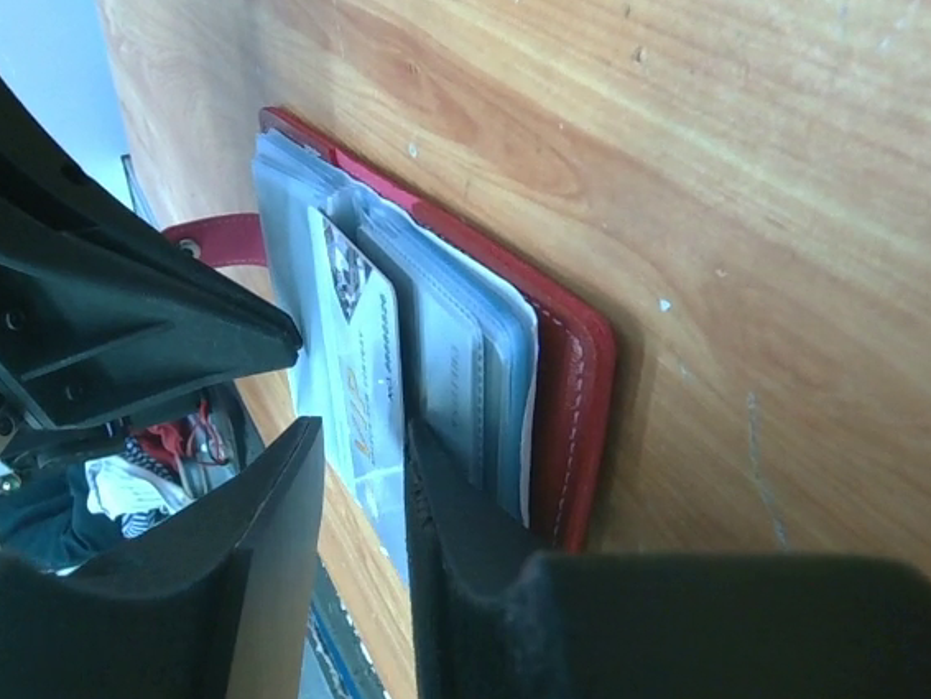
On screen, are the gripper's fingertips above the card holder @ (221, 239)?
No.
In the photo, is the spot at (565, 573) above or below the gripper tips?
The spot at (565, 573) appears below the gripper tips in the photo.
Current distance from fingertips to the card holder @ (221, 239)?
From the fingertips, the distance to the card holder @ (221, 239) comes to 13.2 cm.
